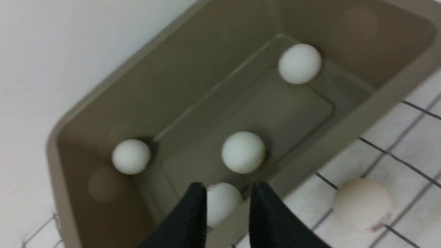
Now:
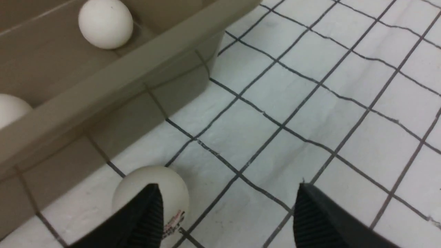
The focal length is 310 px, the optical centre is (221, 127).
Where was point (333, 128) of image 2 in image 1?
out of view
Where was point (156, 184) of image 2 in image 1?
on the gripper
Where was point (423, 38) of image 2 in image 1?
out of view
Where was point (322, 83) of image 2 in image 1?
out of view
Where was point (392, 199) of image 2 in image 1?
out of view
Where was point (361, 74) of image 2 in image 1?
out of view
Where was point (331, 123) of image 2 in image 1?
out of view
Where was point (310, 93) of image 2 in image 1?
out of view
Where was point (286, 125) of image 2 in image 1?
out of view
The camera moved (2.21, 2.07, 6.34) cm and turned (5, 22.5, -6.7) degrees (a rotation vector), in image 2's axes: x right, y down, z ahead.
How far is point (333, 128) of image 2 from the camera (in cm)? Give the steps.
Same point in image 1: out of view, so can't triangulate
Depth by eye: about 21.7 cm
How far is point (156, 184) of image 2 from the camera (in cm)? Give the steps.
Same point in image 1: it moves with the camera, so can't triangulate
Depth by eye: about 11.3 cm
